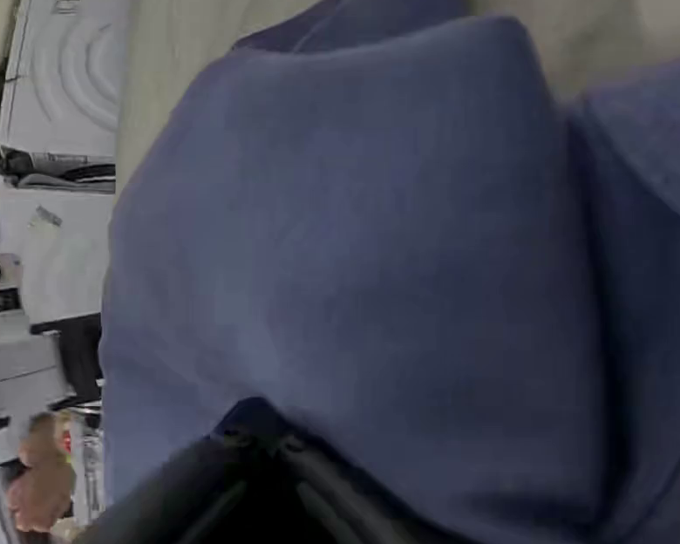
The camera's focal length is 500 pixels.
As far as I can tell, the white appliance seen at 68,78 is 111.7 cm from the camera.
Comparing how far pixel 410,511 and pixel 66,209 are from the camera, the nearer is pixel 410,511.
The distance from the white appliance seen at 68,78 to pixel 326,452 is 136.4 cm.
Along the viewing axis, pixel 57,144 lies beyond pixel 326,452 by 101.2 cm.
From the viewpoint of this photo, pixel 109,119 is 117.3 cm away.
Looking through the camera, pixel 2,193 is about 104.0 cm away.
